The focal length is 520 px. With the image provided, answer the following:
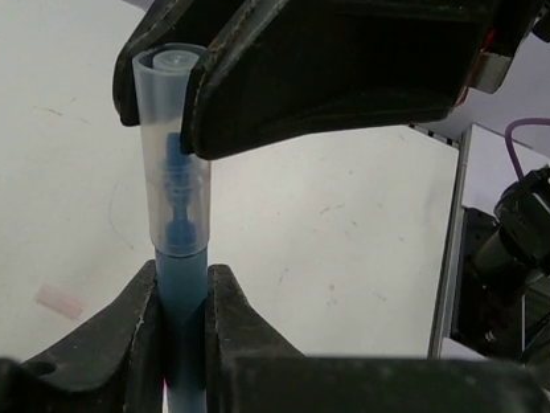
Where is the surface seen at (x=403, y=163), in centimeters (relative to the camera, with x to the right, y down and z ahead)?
(16.6, -5.6, 70.5)

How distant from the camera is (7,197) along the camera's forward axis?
0.48 meters

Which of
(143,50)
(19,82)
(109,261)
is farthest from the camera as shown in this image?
(19,82)

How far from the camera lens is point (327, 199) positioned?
61.4 centimetres

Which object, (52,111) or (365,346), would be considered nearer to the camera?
(365,346)

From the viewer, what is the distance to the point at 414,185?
679 mm

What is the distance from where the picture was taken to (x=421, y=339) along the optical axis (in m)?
0.52

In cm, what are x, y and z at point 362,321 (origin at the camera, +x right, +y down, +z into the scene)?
(8.4, 11.1, 51.6)

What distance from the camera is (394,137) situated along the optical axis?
2.427 feet

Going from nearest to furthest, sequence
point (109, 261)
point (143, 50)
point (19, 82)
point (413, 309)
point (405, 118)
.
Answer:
point (143, 50)
point (405, 118)
point (109, 261)
point (413, 309)
point (19, 82)

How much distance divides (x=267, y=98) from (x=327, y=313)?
1.446 ft

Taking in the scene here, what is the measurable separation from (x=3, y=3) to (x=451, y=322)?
0.69 m

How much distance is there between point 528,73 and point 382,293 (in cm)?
40.4

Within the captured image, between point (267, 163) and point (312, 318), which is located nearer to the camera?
point (312, 318)

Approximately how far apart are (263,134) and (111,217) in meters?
0.44

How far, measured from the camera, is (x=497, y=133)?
81.1 centimetres

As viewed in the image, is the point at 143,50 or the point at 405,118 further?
the point at 405,118

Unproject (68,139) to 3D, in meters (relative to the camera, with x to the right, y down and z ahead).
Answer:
(-0.227, -0.074, 0.550)

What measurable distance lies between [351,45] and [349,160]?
579 mm

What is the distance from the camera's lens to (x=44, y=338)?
0.40 metres

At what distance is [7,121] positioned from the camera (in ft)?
1.77

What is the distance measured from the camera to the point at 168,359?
0.384ft
